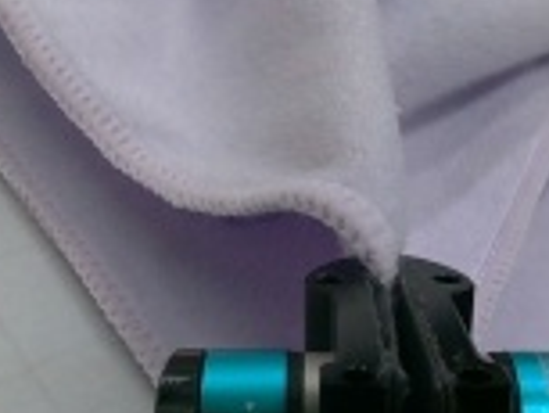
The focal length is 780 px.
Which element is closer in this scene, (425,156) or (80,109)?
(80,109)

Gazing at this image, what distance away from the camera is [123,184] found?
0.534 feet

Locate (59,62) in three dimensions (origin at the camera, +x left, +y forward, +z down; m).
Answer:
(0.042, 0.159, -0.028)

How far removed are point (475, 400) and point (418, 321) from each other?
0.015 m

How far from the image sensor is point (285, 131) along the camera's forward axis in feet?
0.531

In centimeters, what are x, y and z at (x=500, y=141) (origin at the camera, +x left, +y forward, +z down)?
(-6.1, 21.1, -1.7)

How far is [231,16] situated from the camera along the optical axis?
19.3 cm

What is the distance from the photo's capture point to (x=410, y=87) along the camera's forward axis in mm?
202

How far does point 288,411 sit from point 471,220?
0.116 m

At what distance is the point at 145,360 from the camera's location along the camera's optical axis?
0.442ft

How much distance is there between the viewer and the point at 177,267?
0.145m

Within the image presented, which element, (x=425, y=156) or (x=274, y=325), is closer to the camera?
(x=274, y=325)

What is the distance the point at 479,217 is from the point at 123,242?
0.087 meters

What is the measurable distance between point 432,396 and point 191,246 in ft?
0.267

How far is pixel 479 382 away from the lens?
77 millimetres

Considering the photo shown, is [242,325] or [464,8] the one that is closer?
[242,325]

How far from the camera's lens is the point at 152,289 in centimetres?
13.8
